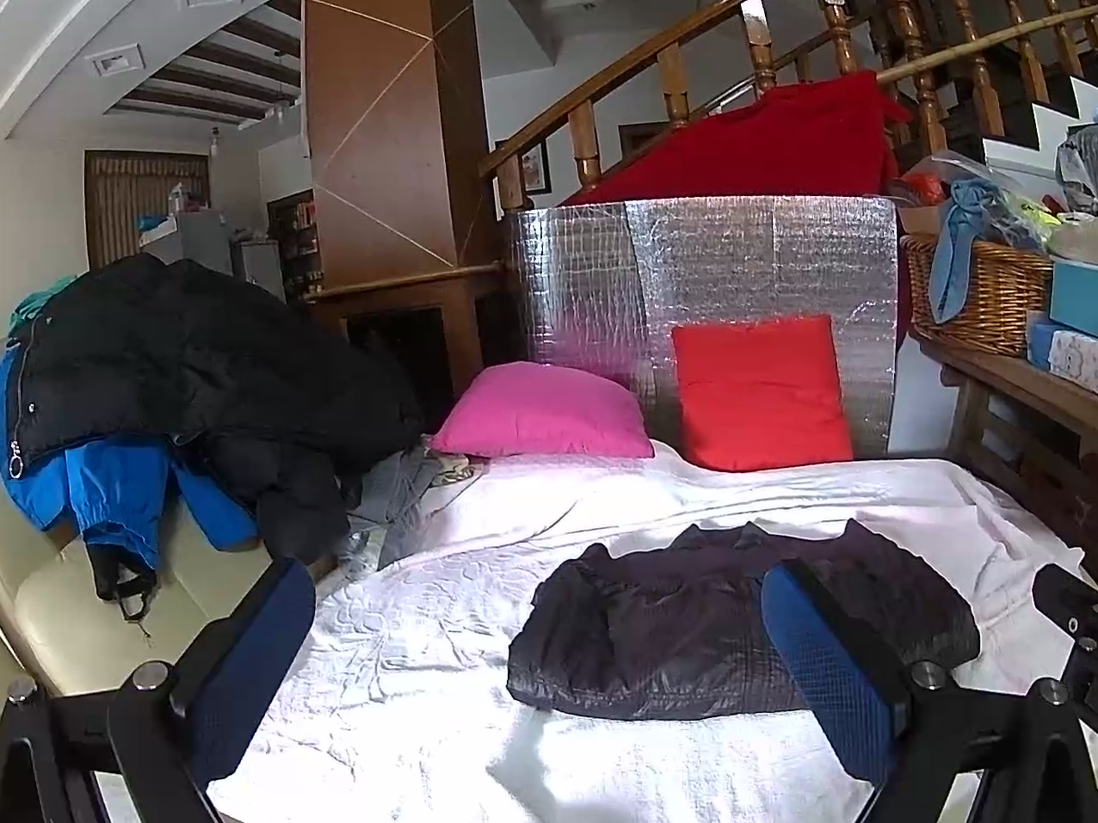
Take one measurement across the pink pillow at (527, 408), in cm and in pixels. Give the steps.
Physical size ≈ 35.4 cm
Endpoints: (454, 408), (640, 410)
Size in the image = √((640 − 454)² + (410 − 408)²) = 186 px
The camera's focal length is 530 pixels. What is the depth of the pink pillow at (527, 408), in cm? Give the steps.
Depth = focal length × physical size ÷ size in the image = 530 × 35.4 ÷ 186 = 100.9 cm
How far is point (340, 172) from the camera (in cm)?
113.1
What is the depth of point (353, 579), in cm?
77.5
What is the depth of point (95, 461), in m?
0.452
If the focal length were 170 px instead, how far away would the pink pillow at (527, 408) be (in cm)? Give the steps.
Depth = focal length × physical size ÷ size in the image = 170 × 35.4 ÷ 186 = 32.4 cm
